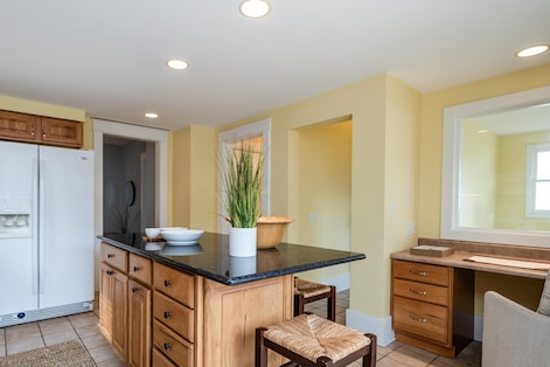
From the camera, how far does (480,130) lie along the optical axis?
3.23 meters

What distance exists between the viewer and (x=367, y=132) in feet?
9.70

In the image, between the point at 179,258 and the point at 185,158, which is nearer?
the point at 179,258

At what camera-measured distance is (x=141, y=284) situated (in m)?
1.79

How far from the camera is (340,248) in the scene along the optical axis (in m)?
4.52

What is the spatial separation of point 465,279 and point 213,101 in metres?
2.88

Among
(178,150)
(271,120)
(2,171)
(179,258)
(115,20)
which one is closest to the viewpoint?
(179,258)

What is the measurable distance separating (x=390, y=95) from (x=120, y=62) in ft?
7.36

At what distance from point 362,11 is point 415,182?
1.88 metres

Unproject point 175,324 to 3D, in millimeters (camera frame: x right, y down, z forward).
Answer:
(-491, 691, 1478)

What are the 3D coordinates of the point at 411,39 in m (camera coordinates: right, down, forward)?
(0.88, -0.95, 2.30)

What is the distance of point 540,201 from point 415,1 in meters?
2.14

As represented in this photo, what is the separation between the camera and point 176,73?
106 inches

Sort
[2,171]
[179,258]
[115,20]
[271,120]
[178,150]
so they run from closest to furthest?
[179,258] → [115,20] → [2,171] → [271,120] → [178,150]

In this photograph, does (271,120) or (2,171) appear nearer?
(2,171)

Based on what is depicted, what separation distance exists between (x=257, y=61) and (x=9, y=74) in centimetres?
210

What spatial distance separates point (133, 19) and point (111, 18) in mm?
128

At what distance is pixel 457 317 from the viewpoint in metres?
2.67

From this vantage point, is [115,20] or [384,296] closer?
[115,20]

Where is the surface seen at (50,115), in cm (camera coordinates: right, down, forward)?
(-250, -76, 329)

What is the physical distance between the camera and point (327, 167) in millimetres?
4243

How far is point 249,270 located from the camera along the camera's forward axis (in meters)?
1.35

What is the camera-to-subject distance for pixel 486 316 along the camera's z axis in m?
2.12
